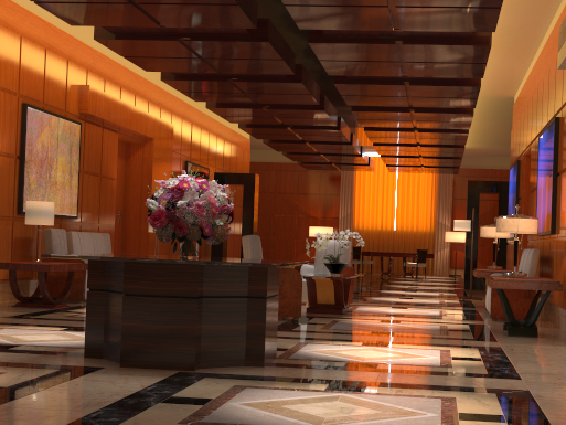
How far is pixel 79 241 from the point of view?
14292 millimetres

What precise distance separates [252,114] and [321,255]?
15.5ft

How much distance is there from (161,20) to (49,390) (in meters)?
6.16

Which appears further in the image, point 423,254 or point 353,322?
point 423,254

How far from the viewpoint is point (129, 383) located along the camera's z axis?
19.4ft

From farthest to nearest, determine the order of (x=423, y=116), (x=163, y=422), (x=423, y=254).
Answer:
1. (x=423, y=254)
2. (x=423, y=116)
3. (x=163, y=422)

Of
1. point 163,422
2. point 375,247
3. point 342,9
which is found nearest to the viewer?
point 163,422

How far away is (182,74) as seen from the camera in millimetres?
14921

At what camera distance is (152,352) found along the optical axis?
6.61 metres

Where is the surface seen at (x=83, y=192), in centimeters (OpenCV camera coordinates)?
(-307, -30, 1526)

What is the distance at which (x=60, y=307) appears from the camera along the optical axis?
11.9 metres

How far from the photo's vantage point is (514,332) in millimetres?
10113

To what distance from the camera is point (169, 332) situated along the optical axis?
6602 mm

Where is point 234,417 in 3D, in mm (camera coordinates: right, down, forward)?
(-241, 1024, 4876)

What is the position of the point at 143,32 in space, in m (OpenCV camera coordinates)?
(-1.68, -2.18, 12.02)

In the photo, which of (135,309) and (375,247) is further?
(375,247)

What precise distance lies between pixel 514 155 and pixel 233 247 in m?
9.51

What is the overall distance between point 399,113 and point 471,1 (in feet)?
26.1

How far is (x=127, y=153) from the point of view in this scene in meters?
18.4

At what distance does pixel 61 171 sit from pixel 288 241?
20.6m

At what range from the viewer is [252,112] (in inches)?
713

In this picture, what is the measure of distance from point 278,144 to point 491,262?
1255 cm

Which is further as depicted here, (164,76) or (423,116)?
(423,116)
